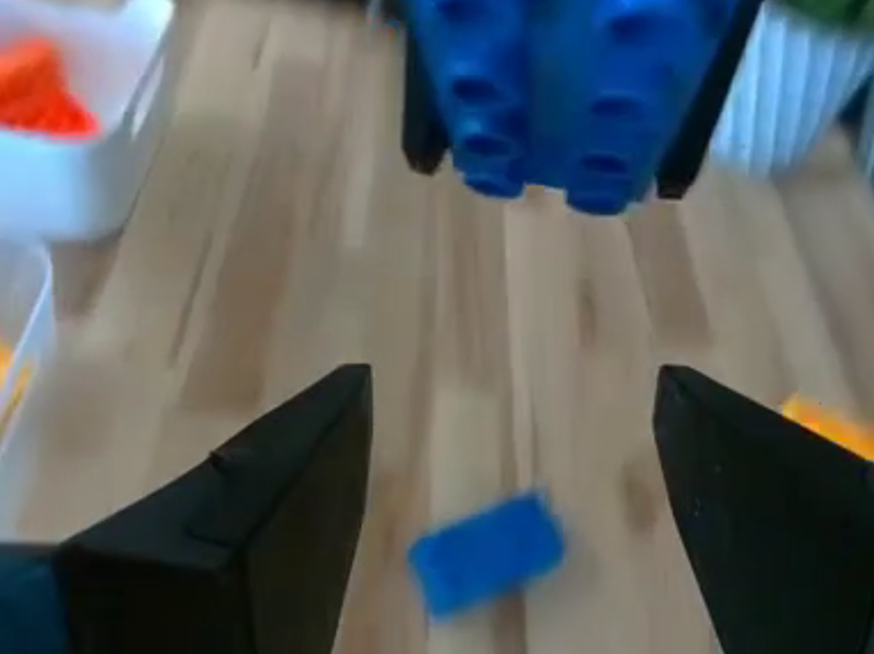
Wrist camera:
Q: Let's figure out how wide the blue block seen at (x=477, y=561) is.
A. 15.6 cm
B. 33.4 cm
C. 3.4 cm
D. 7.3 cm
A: C
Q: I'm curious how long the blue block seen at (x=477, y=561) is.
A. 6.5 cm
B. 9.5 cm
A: A
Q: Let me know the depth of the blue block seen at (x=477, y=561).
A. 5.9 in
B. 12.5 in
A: B
